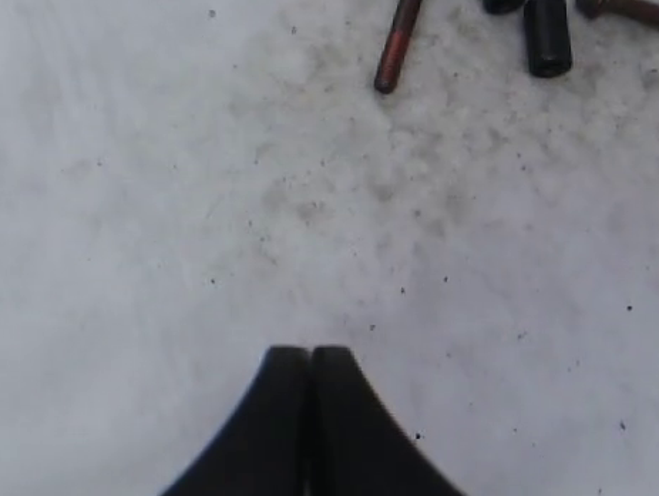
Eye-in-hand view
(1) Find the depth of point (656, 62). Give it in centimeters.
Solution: Approximately 32.7 centimeters
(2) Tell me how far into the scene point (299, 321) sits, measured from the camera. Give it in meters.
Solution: Approximately 0.267 meters
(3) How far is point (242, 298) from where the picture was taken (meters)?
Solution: Approximately 0.265 meters
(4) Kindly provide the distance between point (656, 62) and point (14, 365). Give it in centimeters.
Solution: Approximately 29.9 centimeters
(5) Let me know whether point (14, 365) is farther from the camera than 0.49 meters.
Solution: No
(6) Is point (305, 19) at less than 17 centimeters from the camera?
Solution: No
